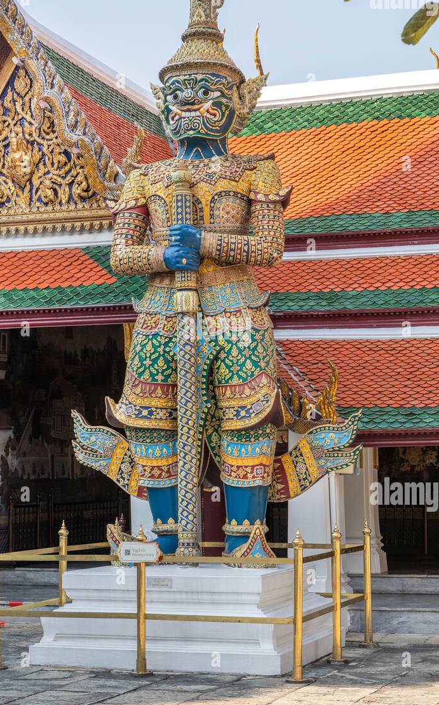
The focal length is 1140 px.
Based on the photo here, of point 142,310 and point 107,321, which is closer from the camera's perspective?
point 142,310

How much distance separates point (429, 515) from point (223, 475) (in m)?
7.81

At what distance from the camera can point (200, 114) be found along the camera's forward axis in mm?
8706

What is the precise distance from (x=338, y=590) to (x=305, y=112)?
7.55 m

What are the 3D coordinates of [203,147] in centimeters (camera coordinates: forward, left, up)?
(885, 12, 159)

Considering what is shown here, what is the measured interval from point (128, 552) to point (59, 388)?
7576mm

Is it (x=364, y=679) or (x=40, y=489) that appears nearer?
(x=364, y=679)

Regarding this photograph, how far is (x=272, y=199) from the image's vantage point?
27.9ft

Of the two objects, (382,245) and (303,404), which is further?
(382,245)

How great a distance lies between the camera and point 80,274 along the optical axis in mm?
10603

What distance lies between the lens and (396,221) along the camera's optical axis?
1179 centimetres

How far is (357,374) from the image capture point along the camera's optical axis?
10.8m

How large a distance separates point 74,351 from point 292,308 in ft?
15.7

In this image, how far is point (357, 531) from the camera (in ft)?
40.0

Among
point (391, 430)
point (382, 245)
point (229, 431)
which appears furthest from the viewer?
point (382, 245)

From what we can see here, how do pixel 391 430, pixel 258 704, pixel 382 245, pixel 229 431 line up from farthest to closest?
pixel 382 245 > pixel 391 430 > pixel 229 431 > pixel 258 704

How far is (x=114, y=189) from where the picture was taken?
1010 cm

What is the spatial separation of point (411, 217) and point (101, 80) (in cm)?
436

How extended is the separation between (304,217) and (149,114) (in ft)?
11.0

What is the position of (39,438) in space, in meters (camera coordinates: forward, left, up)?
(14.55, 2.31, -1.11)

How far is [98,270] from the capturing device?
34.7 ft

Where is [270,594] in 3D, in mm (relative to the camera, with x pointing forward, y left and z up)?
(7999, -358, -1706)

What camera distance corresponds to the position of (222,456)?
8464mm
